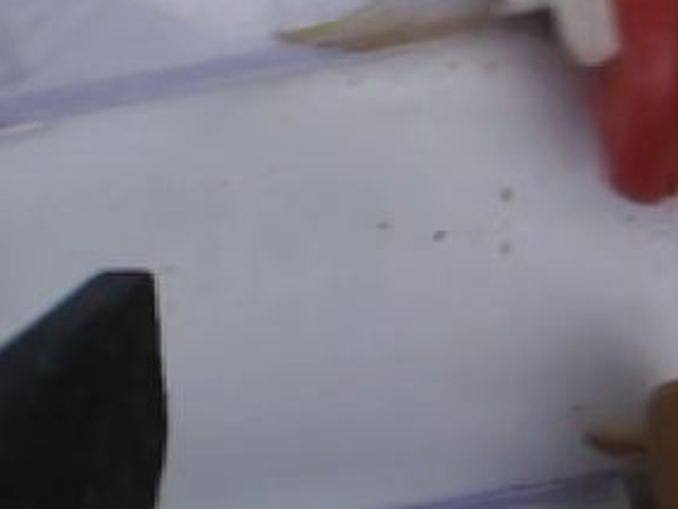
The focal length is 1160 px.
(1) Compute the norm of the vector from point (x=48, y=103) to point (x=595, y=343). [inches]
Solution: I'd say 5.1 inches.
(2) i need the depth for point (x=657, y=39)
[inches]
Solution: Estimated at 7.7 inches.
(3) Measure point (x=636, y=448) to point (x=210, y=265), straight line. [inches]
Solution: Around 4.1 inches.
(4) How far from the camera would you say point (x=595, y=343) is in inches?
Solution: Looks like 10.3 inches.
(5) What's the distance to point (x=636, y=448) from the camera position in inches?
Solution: Looks like 10.6 inches.
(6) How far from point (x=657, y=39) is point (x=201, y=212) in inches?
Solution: Around 4.3 inches, point to point.
